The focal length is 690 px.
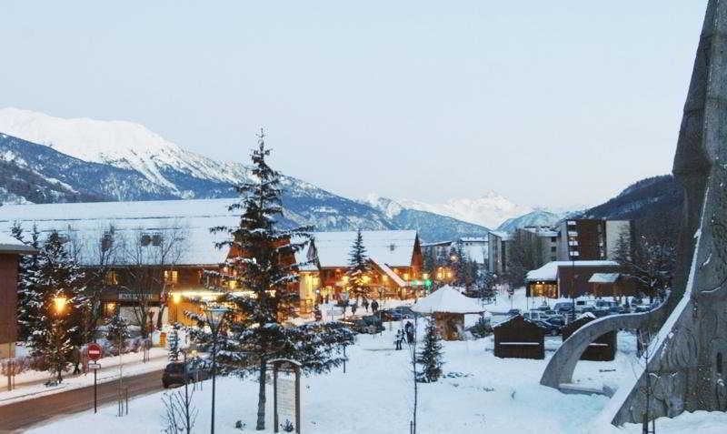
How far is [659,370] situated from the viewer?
19141 millimetres

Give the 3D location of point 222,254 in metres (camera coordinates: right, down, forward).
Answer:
(-11.80, 3.11, 57.91)

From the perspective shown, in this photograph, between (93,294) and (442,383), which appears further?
(93,294)

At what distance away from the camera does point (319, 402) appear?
24266mm

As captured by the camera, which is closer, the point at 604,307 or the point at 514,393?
the point at 514,393

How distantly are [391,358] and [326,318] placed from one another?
2740cm

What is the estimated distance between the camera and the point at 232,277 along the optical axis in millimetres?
21109

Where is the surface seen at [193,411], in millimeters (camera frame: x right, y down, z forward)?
(-5449, 6219, 22172)

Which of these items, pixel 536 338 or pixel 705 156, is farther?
pixel 536 338

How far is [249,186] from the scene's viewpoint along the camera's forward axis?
21250mm

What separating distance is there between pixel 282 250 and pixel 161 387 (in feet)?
39.2

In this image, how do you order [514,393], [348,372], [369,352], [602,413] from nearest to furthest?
[602,413], [514,393], [348,372], [369,352]

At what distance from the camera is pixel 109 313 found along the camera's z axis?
5809cm

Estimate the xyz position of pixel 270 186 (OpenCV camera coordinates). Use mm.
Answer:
(-2901, -962, 21594)

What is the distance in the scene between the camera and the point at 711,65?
20.2 metres

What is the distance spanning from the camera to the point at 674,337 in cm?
1952

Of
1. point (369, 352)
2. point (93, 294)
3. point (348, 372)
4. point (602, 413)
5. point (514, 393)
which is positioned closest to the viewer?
point (602, 413)

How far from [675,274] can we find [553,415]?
619 cm

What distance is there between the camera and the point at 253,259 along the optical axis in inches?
832

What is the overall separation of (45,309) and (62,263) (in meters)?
2.83

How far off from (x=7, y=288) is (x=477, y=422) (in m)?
25.2

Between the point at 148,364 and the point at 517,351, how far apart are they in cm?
1972

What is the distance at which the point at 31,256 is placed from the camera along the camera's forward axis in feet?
129
